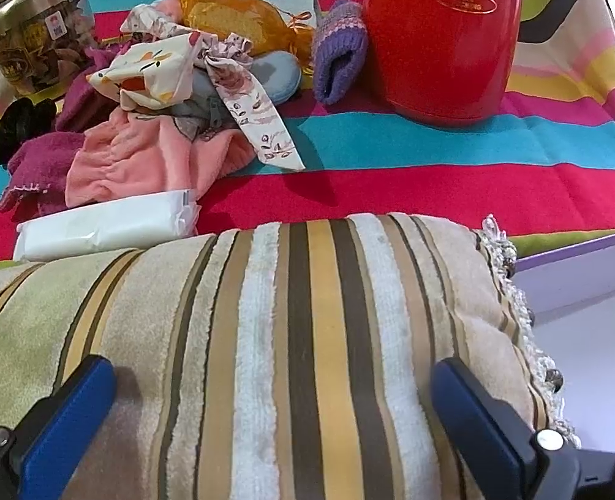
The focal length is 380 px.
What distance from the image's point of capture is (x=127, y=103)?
0.802ft

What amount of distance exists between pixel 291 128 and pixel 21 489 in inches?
11.24

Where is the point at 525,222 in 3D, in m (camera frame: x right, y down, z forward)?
(0.154, -0.019, 0.234)

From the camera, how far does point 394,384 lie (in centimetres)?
11.0

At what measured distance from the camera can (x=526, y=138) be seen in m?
0.284

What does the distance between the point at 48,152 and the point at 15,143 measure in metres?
0.098

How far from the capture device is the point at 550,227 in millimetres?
232

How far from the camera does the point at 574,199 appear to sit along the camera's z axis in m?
0.246

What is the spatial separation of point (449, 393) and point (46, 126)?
0.405 metres

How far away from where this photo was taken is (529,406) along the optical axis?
103mm

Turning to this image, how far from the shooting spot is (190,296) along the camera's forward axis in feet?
0.430

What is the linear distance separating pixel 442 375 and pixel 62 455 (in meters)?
0.107

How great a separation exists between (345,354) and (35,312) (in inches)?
4.98

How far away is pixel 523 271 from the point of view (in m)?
0.208

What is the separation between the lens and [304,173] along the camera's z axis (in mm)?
262

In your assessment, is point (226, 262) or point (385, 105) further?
point (385, 105)

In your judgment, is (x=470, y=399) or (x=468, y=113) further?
(x=468, y=113)

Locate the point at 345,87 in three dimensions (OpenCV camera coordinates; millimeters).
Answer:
(32, -128, 279)

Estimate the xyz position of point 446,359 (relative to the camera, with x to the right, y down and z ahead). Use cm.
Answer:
(4.2, 3.3, 10.5)

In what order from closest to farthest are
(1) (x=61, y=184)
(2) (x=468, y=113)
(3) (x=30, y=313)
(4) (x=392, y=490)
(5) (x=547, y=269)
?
(4) (x=392, y=490) < (3) (x=30, y=313) < (5) (x=547, y=269) < (1) (x=61, y=184) < (2) (x=468, y=113)

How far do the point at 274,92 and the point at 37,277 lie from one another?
0.213m

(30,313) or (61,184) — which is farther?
(61,184)

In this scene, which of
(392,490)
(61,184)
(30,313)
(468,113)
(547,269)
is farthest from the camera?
(468,113)
